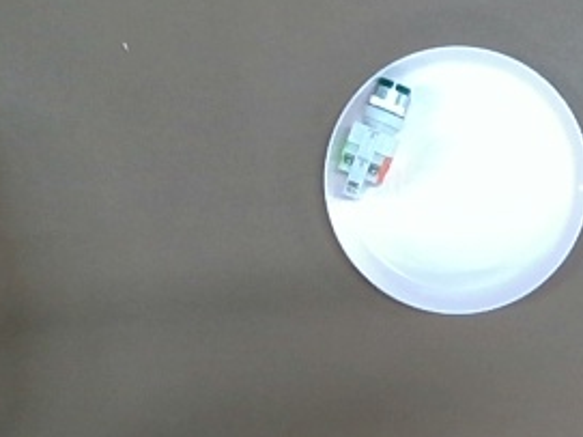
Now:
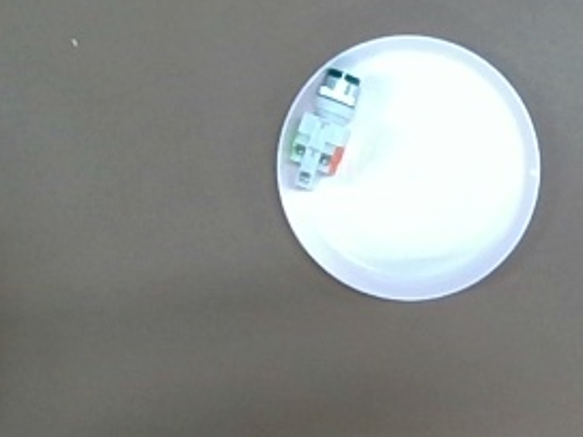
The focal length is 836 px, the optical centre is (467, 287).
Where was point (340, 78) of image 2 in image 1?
[391, 88]
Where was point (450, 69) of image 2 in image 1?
[502, 82]
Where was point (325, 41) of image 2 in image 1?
[377, 50]
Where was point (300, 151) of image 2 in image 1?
[348, 160]
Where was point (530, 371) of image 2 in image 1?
[572, 388]
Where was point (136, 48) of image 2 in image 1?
[187, 53]
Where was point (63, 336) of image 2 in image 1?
[104, 340]
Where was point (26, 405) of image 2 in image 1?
[65, 408]
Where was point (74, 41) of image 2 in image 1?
[125, 45]
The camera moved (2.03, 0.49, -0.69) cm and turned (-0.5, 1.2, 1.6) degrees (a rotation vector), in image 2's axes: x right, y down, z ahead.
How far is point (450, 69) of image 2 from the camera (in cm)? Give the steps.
Same point in image 1: (502, 82)
Lens distortion: small
Without the rotation = (502, 82) rotated by (0.5, -1.2, -1.6) degrees = (479, 74)
Disparity in x = 479 − 450 = 29 px
Pixels from centre = 479 − 467 = 12 px
Depth = (focal length × move right − pixels from centre × move ahead) ÷ disparity = (836 × 2.03 − 12 × (-0.69)) ÷ 29 = (1697.08 − (-8.28)) ÷ 29 = 1705.36 ÷ 29 = 58.8 cm
